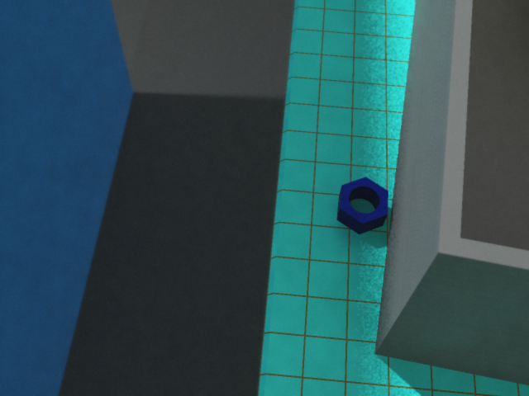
**Question:** Find the depth of the nut located at (x=368, y=194). A rough figure will do. Write numbers in words.
**Answer:** Two hundred nineteen millimetres.

**Question:** What's the depth of pixel (x=436, y=337) in this frame? A rough figure will do. Write numbers in words.
**Answer:** One hundred seventy-three millimetres.

**Question:** What's the distance to pixel (x=454, y=310) from the camera position? A rough figure will do. Write numbers in words.
**Answer:** One hundred fifty-four millimetres.

**Question:** Less than 3000 millimetres between the lens and pixel (x=206, y=251)?
**Answer:** Yes.

**Question:** How far is pixel (x=440, y=281) to the nut located at (x=368, y=194)? A rough figure will do. Write numbers in words.
**Answer:** Eighty millimetres.

